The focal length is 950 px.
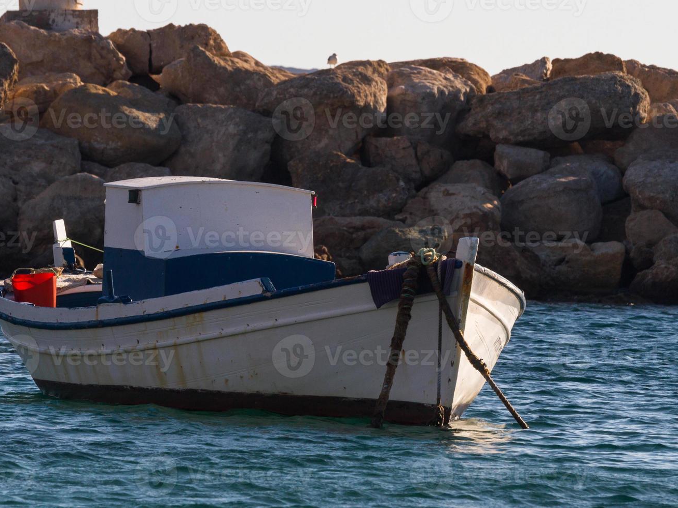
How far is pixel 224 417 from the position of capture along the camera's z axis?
10.3 m

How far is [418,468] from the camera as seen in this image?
28.1ft

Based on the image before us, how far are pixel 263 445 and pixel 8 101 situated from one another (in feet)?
71.3

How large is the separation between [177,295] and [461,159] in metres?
19.8

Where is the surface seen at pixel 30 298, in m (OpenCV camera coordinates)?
(-4.09, 0.60, 12.57)

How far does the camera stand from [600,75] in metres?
27.5

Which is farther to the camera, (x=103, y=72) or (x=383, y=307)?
(x=103, y=72)

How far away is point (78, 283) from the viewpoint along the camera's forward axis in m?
13.9

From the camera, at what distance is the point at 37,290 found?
41.1 ft

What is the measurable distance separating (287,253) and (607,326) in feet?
31.3

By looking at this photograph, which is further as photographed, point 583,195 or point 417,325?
point 583,195

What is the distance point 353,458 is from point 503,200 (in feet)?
56.6

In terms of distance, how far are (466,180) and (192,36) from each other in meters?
12.2

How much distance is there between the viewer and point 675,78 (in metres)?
32.6

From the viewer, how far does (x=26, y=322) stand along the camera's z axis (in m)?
12.0

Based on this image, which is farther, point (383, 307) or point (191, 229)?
point (191, 229)

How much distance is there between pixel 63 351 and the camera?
11.6 meters

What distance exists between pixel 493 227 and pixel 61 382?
540 inches

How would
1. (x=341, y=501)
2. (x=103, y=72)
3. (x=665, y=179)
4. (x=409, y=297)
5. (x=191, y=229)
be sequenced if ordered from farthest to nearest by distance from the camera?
(x=103, y=72), (x=665, y=179), (x=191, y=229), (x=409, y=297), (x=341, y=501)

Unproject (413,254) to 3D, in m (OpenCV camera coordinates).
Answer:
(0.75, 0.00, 9.58)

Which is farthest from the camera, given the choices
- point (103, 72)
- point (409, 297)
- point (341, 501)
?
point (103, 72)

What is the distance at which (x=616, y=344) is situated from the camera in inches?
660

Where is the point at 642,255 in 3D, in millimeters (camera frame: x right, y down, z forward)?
(7367, 44, 23123)
